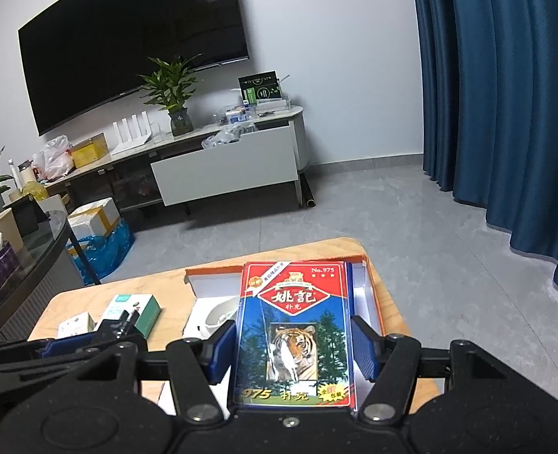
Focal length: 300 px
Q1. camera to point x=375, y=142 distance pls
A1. 160.9 cm

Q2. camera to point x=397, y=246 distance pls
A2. 102.9 cm

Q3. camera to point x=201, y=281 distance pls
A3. 37.1 cm

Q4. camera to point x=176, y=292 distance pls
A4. 41.0 cm

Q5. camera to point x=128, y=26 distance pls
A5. 117.7 cm

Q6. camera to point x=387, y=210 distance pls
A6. 127.1 cm

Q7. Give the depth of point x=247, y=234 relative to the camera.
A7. 128.4 cm

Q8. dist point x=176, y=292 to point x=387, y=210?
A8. 107.6 cm

